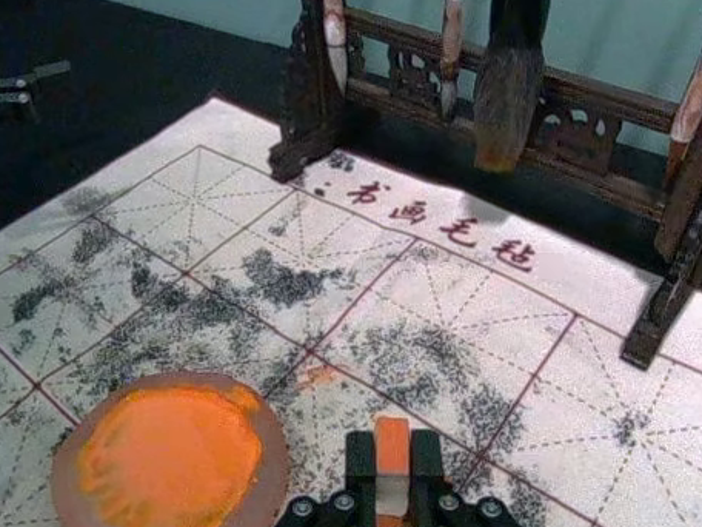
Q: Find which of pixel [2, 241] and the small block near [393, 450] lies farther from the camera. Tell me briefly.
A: Pixel [2, 241] is the farther one.
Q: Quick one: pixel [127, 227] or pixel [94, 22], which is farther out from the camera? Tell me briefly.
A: Pixel [94, 22] is further.
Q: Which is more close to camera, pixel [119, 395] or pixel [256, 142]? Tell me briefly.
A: Pixel [119, 395], by the look of it.
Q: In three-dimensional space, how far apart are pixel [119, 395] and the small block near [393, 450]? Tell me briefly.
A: ~17.9 cm
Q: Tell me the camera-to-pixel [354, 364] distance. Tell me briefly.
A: Looks like 30.3 cm.
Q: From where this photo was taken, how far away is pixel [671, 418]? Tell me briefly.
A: Its depth is about 26.6 cm.
